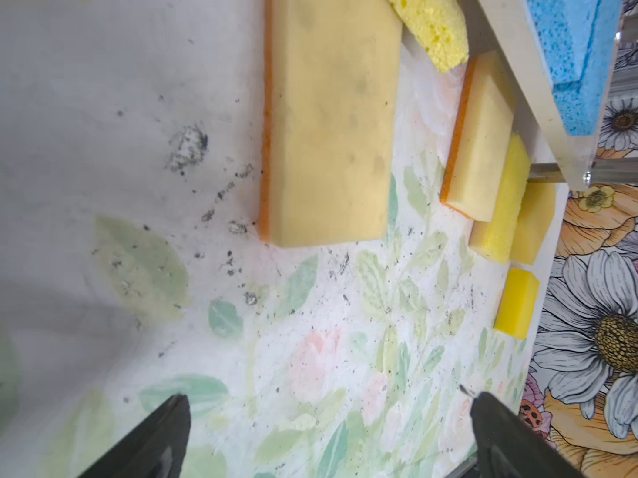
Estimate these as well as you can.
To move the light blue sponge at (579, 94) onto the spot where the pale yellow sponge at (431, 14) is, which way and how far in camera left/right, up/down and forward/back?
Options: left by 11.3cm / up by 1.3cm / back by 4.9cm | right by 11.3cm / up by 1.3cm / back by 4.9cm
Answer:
left by 11.3cm / up by 1.3cm / back by 4.9cm
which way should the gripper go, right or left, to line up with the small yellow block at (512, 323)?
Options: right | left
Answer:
right
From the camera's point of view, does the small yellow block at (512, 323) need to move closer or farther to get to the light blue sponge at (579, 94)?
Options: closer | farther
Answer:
closer
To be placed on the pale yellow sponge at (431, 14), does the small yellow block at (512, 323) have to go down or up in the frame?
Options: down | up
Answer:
up
